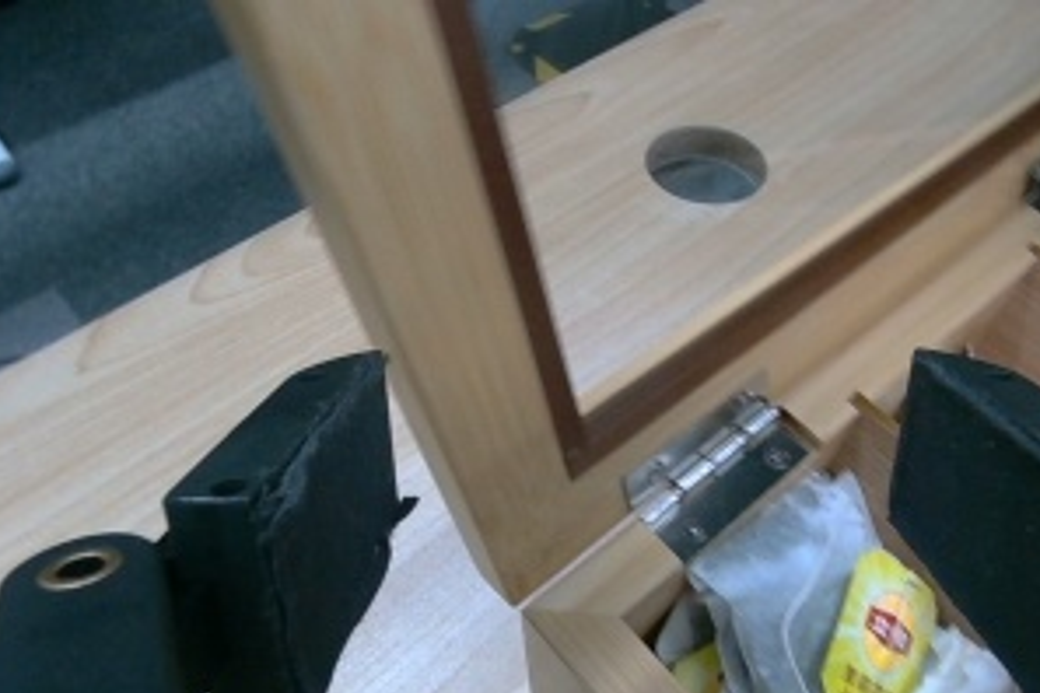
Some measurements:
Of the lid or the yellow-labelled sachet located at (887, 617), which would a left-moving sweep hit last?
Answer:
the lid
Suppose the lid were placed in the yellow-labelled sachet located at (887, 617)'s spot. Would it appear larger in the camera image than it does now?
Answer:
yes
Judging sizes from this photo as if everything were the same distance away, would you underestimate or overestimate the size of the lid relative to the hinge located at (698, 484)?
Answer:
underestimate
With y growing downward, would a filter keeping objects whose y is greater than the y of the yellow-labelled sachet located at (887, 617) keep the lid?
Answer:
no
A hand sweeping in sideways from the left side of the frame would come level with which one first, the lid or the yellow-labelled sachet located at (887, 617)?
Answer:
the lid
